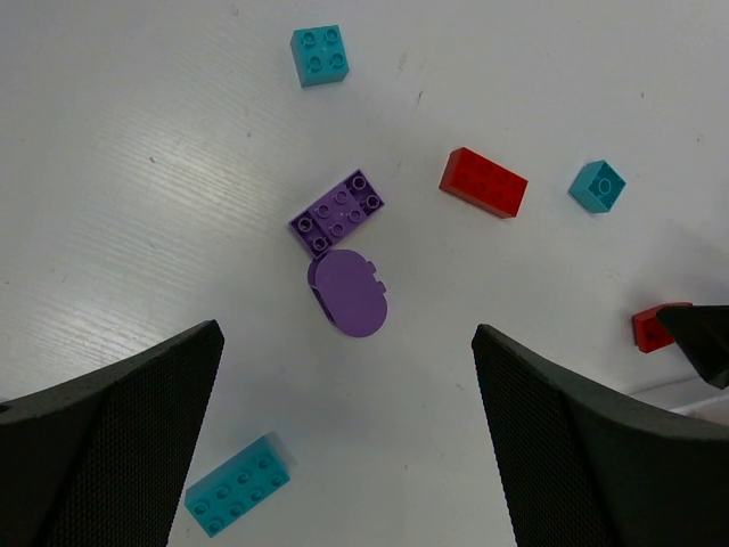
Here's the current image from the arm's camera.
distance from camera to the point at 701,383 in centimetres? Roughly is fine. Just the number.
42
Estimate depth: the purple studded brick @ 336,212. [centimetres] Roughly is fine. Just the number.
31
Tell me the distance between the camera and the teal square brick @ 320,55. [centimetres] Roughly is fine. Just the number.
30
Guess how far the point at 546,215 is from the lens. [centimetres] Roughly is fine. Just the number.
38
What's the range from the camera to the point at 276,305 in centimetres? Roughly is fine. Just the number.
32
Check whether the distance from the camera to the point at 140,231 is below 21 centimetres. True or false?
false
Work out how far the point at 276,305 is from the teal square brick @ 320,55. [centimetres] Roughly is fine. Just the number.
17
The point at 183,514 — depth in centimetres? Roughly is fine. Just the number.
30
